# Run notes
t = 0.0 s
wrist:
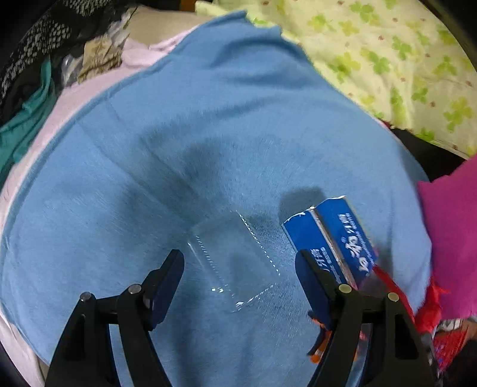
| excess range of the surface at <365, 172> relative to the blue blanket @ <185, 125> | 1.7 in |
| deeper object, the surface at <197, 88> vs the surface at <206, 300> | The surface at <197, 88> |
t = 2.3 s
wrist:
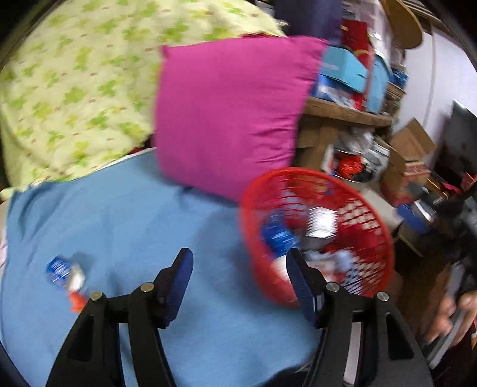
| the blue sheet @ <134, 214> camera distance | 14.6 in |
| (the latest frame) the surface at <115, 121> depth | 24.8 in |
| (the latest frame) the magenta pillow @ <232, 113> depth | 11.2 in |
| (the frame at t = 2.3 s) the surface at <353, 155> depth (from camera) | 39.8 in |
